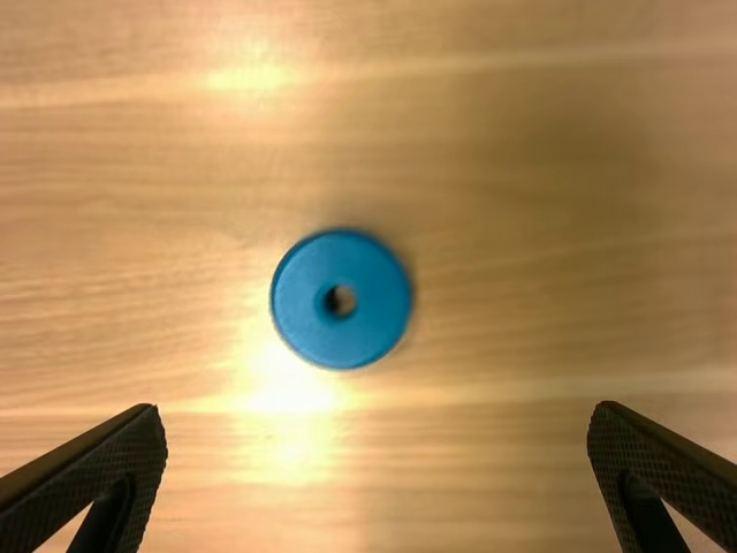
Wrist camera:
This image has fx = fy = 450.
Q1. Let me know the depth of point (107,125). Report lengths in centimeters.
A1. 22.2 centimetres.

Q2. Let me know the depth of point (75,403). Report lengths in centimeters.
A2. 23.7 centimetres.

Q3. Let me know the depth of point (189,257). Report lengths in centimeters.
A3. 22.8 centimetres.

Q4. Let me know the depth of point (55,459). Report lengths in centimeters.
A4. 6.5 centimetres.

Q5. Let me know the depth of point (499,213). Report lengths in centimeters.
A5. 22.4 centimetres.

